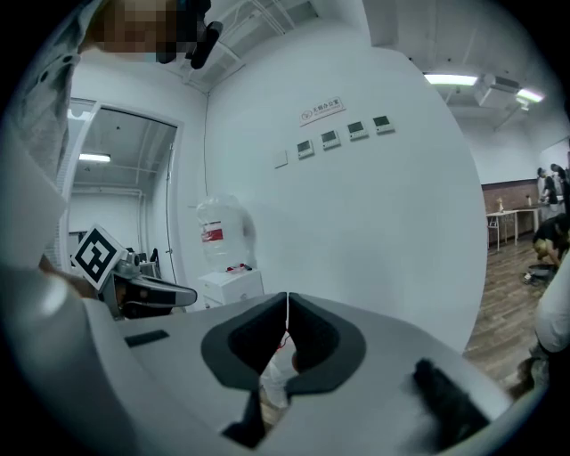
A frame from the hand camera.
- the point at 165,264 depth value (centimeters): 108.8
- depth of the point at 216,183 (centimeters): 105.3
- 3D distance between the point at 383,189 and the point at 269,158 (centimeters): 63.8
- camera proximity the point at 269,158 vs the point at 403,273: point at 403,273
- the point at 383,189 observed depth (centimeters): 48.3
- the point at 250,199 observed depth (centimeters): 85.0
